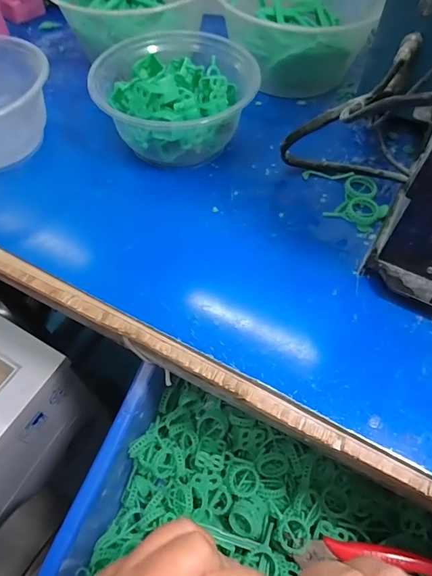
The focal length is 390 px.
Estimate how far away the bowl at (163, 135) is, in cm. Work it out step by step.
Endpoints: (86, 85), (260, 85)
True size ≈ 15.2 cm
Apparent size = 260 − 86 = 174 px
Distance from the camera = focal length × true size / apparent size = 390 × 15.2 / 174 = 34.1 cm
